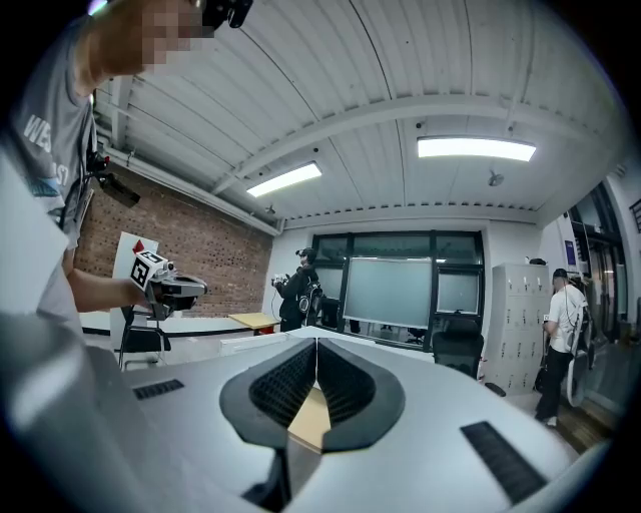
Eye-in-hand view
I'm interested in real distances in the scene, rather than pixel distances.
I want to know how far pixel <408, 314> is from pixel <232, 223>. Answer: 13.2 feet
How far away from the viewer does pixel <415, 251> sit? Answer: 9.0 feet
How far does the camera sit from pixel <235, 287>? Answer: 10.3 feet
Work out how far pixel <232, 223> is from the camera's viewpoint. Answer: 9.8 feet
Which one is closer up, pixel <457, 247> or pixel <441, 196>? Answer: pixel <441, 196>
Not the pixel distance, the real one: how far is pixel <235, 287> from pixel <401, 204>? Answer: 12.5 feet
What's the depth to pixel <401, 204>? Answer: 8.1 feet
